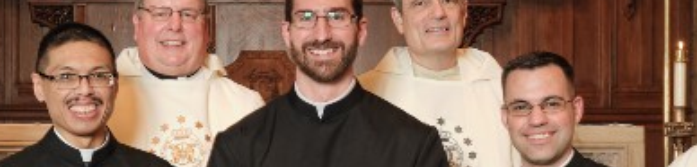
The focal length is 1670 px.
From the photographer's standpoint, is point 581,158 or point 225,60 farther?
point 225,60

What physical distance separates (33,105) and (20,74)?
21cm

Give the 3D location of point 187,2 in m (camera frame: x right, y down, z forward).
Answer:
(-0.41, -0.21, 4.27)

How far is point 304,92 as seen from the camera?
3823 mm

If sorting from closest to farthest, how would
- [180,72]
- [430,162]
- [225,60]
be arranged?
[430,162]
[180,72]
[225,60]

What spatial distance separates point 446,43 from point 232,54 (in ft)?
18.1

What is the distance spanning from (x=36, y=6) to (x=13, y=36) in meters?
0.32

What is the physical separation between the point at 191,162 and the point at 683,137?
6.54 feet

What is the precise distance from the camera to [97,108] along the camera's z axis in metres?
3.84

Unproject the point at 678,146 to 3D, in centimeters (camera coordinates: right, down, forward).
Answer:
(115, 22, 584)

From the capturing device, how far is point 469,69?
4.74 metres

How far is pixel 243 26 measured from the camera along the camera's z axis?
9961 millimetres

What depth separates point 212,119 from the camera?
180 inches

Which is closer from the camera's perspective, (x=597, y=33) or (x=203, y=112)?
(x=203, y=112)

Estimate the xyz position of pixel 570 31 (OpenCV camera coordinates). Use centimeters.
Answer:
(134, -31, 1007)

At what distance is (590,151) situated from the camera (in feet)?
18.4

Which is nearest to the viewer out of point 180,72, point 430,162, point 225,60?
point 430,162

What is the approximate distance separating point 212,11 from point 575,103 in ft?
20.4

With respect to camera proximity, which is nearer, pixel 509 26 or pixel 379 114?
pixel 379 114

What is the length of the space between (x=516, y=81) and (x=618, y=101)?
6235 millimetres

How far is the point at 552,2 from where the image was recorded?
10077 mm

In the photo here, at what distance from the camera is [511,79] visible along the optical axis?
392cm

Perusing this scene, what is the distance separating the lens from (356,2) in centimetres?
379
